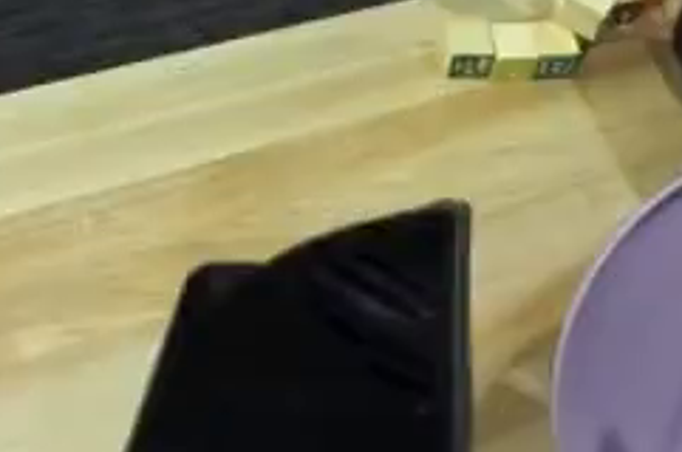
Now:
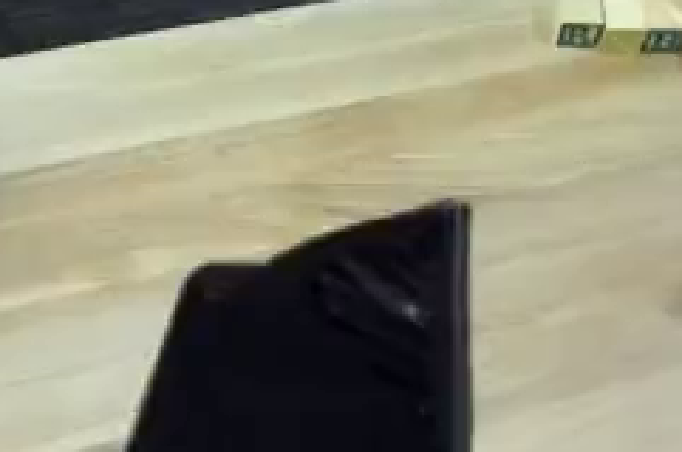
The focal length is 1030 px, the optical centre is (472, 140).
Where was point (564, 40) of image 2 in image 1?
[456, 72]
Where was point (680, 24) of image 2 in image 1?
[571, 48]
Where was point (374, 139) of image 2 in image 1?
[266, 190]
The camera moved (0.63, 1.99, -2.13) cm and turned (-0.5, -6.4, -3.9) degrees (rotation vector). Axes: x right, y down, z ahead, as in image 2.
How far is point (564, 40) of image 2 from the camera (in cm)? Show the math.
Same point in image 1: (456, 72)
Lens distortion: small
Corrected for the turn = (456, 72) rotated by (0.5, 6.4, 3.9) degrees = (576, 66)
Parallax in y = 66 - 40 = 26 px
Pixels from centre = 66 - 140 = -74 px
Depth = (focal length · move down - pixels from centre · move ahead) / parallax = (1030 · 1.99 - (-74) · (-2.13)) / 26 = (2049.7 - 157.62) / 26 = 1892.08 / 26 = 72.8 cm
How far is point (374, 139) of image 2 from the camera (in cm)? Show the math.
Same point in image 1: (266, 190)
Lens distortion: small
Corrected for the turn = (266, 190) rotated by (0.5, 6.4, 3.9) degrees = (381, 170)
Parallax in y = 170 - 139 = 31 px
Pixels from centre = 170 - 140 = 30 px
Depth = (focal length · move down - pixels from centre · move ahead) / parallax = (1030 · 1.99 - 30 · (-2.13)) / 31 = (2049.7 - (-63.9)) / 31 = 2113.6 / 31 = 68.2 cm
